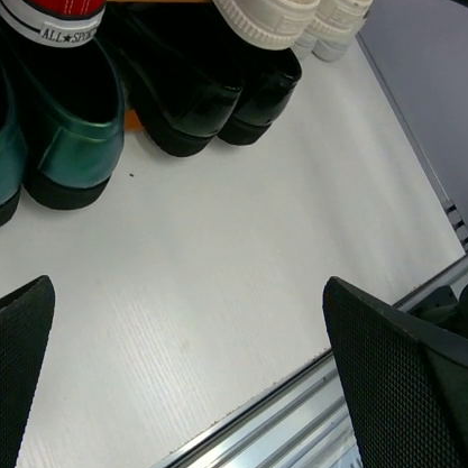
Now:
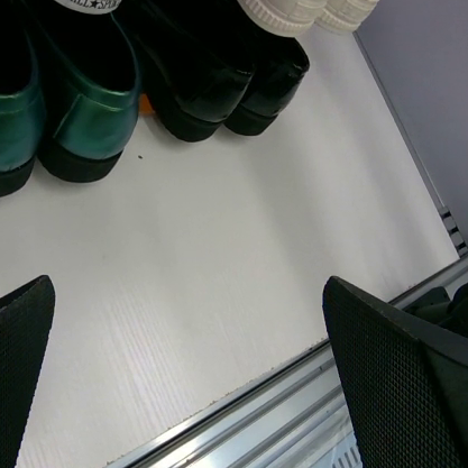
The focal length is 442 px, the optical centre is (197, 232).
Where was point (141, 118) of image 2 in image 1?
[131, 136]
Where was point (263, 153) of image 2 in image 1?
[258, 160]
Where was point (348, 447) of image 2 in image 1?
[355, 456]
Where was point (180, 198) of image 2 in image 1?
[174, 214]
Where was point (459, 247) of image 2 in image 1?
[465, 241]
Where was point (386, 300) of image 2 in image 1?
[390, 301]
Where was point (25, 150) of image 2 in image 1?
[8, 188]
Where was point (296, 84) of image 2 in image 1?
[288, 94]
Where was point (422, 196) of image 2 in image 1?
[425, 193]
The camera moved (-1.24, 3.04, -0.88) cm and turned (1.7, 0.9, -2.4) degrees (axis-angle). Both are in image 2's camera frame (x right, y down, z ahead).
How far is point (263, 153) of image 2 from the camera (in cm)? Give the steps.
Match in image 1: (258, 160)
Lens distortion: small
With the camera's turn undone = (258, 160) rotated by (-1.7, -0.9, 2.4) degrees = (253, 176)
Shift in y = 176 − 153 = 23 px
Pixels from centre = 176 − 232 = -56 px
Depth = (focal length × move down − pixels from centre × move ahead) ÷ shift = (442 × 3.04 − (-56) × (-0.88)) ÷ 23 = (1343.68 − 49.28) ÷ 23 = 1294.4 ÷ 23 = 56.3 cm
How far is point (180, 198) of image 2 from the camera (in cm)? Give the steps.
Match in image 1: (174, 214)
Lens distortion: small
With the camera's turn undone = (174, 214) rotated by (-1.7, -0.9, 2.4) degrees = (168, 226)
Shift in y = 226 − 198 = 28 px
Pixels from centre = 226 − 232 = -6 px
Depth = (focal length × move down − pixels from centre × move ahead) ÷ shift = (442 × 3.04 − (-6) × (-0.88)) ÷ 28 = (1343.68 − 5.28) ÷ 28 = 1338.4 ÷ 28 = 47.8 cm
